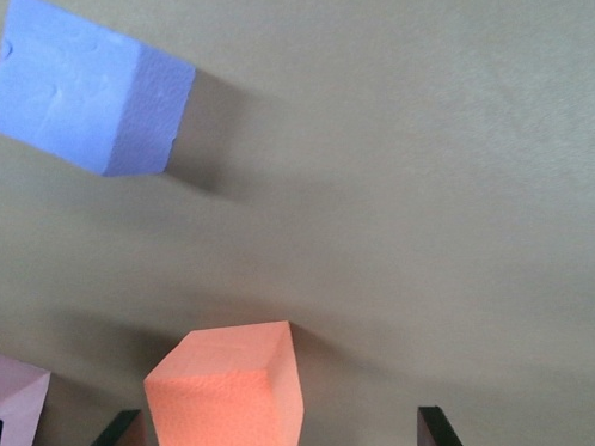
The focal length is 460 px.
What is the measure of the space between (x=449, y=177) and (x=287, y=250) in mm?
92

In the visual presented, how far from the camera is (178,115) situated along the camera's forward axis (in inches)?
9.65

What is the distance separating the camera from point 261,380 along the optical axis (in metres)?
0.198

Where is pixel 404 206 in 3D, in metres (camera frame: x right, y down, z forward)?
(0.055, -0.009, 0.237)

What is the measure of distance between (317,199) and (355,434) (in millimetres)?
138

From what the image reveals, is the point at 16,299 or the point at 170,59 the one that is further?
the point at 16,299

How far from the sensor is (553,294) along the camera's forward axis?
23.2 centimetres

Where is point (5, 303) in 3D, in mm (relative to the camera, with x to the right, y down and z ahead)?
(-177, 49, 283)

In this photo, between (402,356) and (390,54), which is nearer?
(390,54)

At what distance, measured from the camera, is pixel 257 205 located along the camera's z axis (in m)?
0.249

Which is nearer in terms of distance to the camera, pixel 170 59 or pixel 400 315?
pixel 170 59

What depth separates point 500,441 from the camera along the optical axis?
9.79 inches

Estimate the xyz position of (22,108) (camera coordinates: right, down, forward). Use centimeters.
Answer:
(-11.5, -4.8, 19.9)

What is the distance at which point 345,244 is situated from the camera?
0.805 feet

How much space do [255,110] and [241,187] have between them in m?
0.040

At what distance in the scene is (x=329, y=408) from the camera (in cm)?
26.1

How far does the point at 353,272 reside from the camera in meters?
0.247

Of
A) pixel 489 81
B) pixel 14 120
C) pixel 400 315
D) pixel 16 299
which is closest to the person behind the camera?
pixel 14 120

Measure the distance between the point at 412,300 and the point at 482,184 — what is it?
0.229 ft

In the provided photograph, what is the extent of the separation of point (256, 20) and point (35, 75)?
104 millimetres

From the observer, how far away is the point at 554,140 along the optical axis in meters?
0.221

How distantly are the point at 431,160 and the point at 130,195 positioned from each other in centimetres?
16.3

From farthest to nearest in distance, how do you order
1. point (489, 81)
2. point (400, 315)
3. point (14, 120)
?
point (400, 315) > point (489, 81) > point (14, 120)
